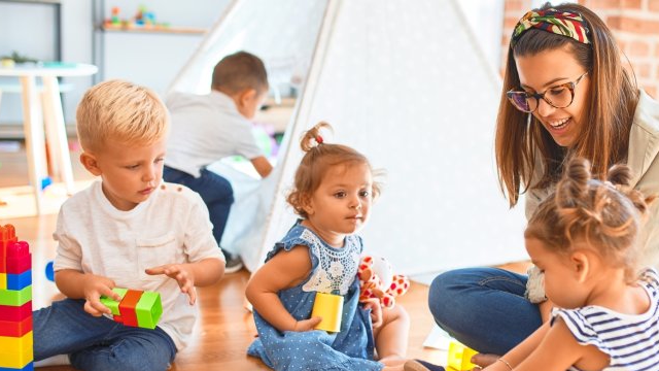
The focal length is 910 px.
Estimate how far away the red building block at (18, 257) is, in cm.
155.0
